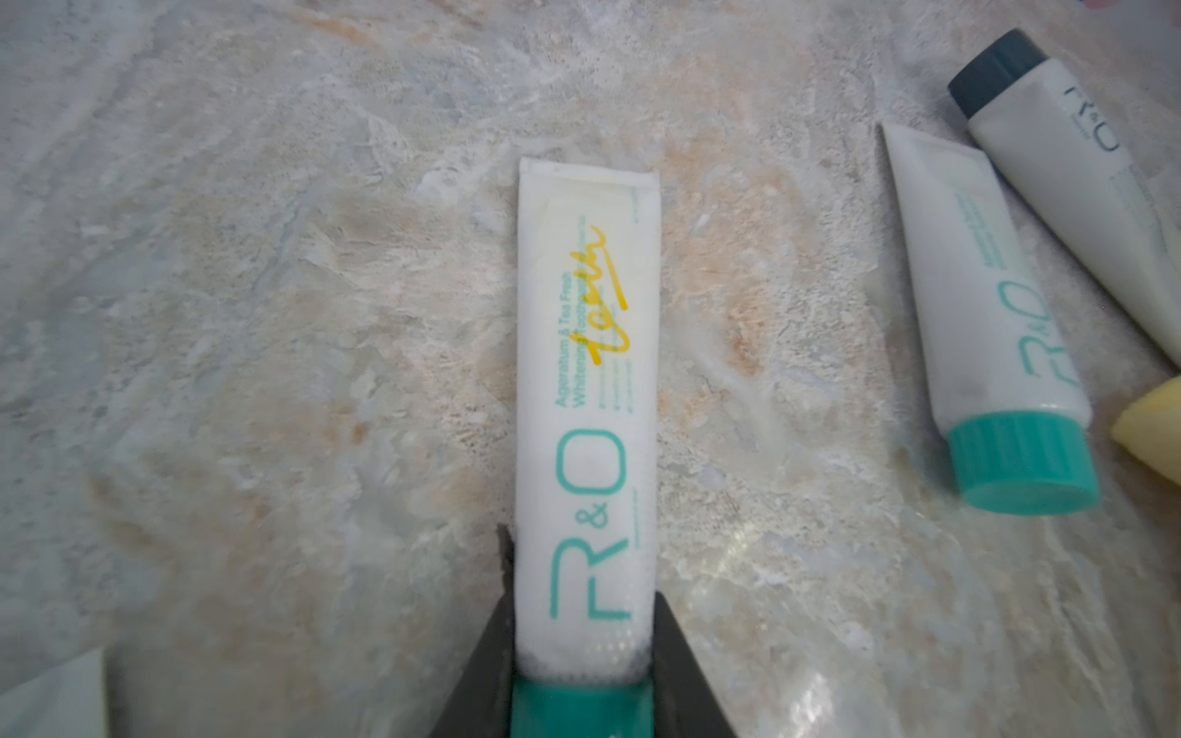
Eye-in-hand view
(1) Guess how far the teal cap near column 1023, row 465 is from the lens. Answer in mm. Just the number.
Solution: 109
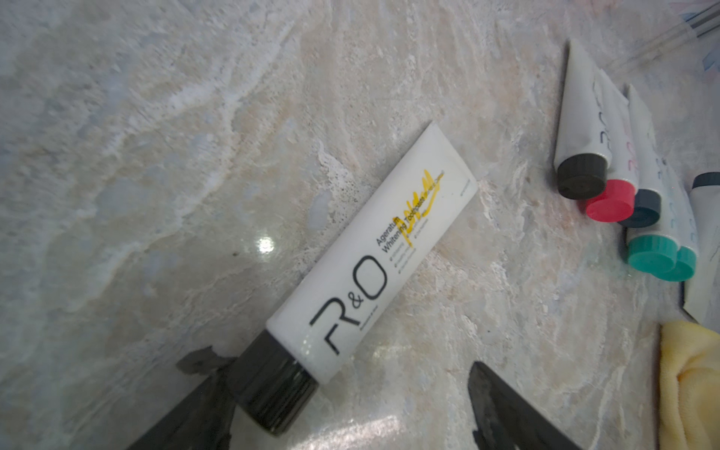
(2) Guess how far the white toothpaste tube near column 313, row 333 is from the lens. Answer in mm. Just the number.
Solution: 105
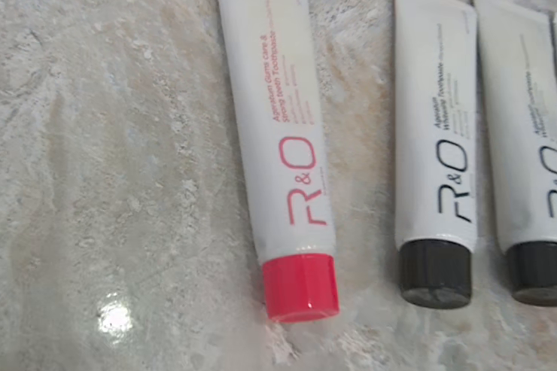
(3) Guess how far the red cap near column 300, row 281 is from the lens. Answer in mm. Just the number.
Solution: 178
